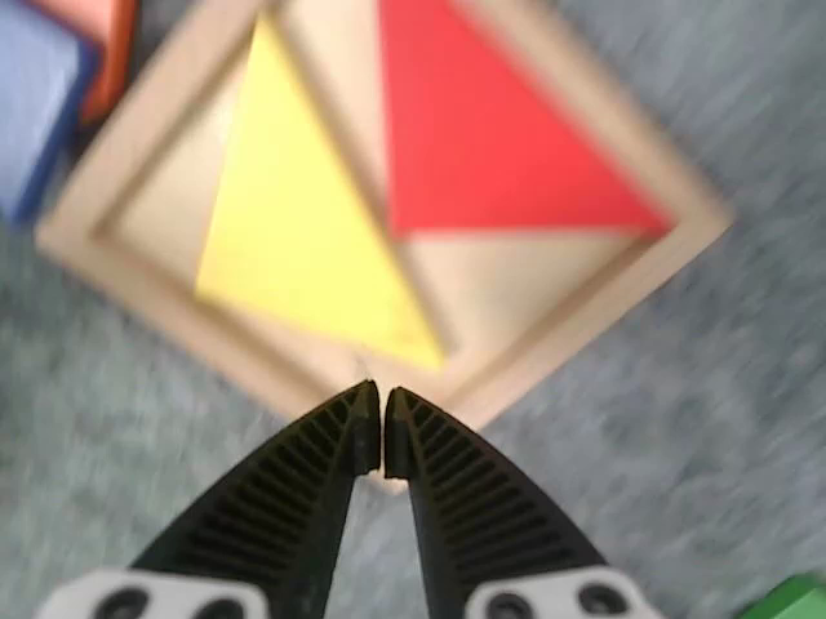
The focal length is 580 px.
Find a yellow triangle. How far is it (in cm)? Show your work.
Location: (303, 219)
Edge pixels: (197, 274), (357, 189)
Apparent size = sqrt((357 - 197)**2 + (274 - 189)**2) = 181 px
Real size ~ 5.1 cm
Depth = focal length * real size / apparent size = 580 * 5.1 / 181 = 16.3 cm
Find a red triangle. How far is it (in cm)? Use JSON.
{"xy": [491, 129], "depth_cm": 14.3}
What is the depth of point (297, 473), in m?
0.10
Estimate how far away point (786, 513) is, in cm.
19.3
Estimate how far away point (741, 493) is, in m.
0.19
